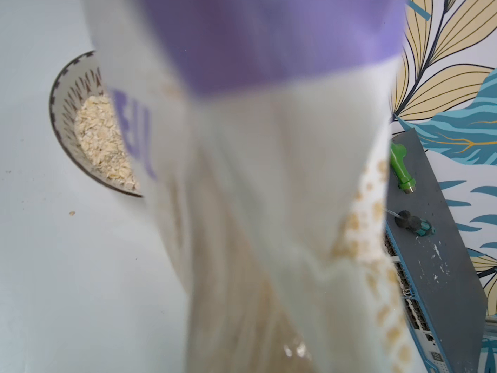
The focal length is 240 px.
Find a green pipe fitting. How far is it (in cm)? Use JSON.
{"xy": [406, 182], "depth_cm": 42.8}
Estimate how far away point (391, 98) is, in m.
0.584
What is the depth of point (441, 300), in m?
0.439
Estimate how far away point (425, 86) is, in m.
0.539
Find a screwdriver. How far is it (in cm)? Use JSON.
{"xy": [408, 221], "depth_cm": 39.1}
